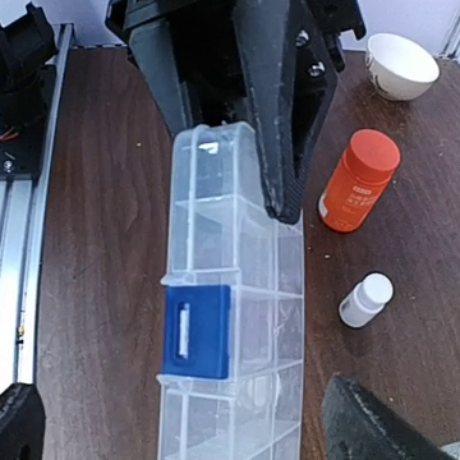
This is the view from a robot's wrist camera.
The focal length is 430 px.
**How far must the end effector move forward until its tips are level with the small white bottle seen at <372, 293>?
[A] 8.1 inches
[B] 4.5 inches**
[A]

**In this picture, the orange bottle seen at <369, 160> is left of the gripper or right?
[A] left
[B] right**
[B]

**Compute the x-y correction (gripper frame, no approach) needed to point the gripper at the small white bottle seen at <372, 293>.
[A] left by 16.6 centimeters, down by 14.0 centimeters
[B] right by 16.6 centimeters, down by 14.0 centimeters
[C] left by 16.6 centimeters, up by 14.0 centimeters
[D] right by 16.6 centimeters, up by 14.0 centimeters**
[B]

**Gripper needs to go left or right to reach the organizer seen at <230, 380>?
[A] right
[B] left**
[A]

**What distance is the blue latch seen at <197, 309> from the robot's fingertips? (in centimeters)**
2.7 centimeters

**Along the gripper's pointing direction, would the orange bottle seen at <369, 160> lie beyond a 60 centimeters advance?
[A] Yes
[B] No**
[B]

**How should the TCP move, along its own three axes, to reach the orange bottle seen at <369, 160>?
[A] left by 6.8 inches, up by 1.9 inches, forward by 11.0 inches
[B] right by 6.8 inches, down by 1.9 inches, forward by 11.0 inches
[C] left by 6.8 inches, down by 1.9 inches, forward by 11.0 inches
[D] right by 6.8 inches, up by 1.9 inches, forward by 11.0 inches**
[B]

